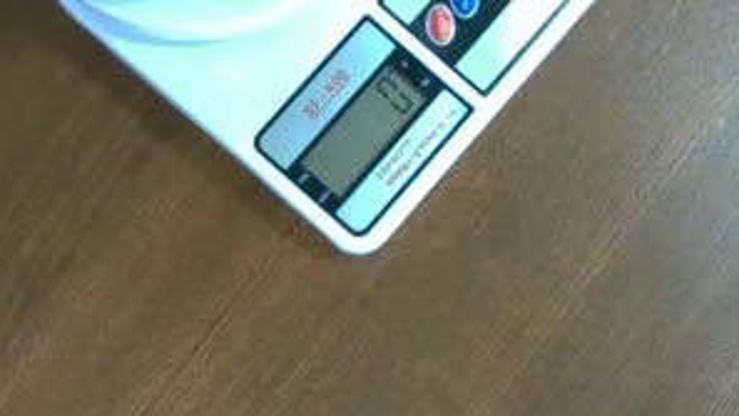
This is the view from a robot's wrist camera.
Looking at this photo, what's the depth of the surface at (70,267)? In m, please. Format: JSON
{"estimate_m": 0.314}
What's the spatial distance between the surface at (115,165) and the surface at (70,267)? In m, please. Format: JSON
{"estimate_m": 0.045}
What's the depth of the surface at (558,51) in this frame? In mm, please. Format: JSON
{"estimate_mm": 338}
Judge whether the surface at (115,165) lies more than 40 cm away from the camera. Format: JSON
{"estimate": false}
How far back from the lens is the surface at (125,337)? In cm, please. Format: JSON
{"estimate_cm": 30.9}
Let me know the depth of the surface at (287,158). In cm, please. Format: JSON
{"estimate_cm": 30.4}
